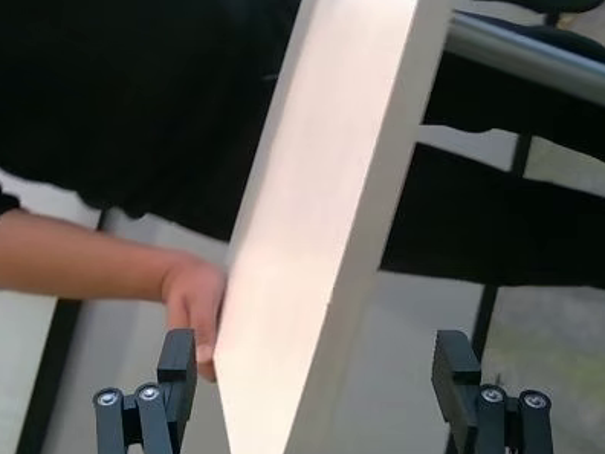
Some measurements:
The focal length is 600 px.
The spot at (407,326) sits 156 cm from the camera.
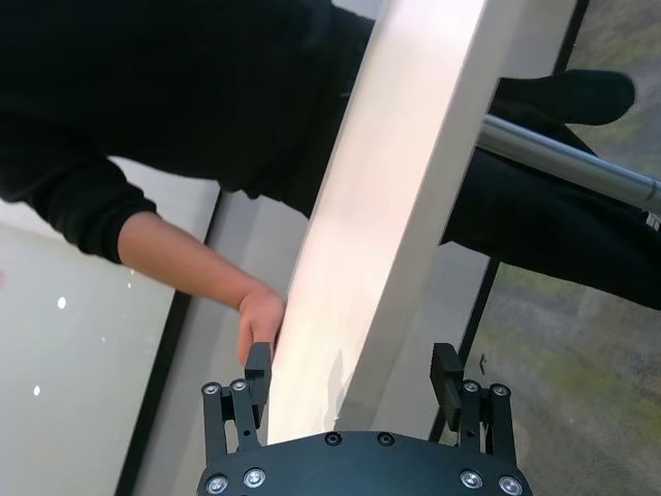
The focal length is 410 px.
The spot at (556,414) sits 103 cm from the camera.
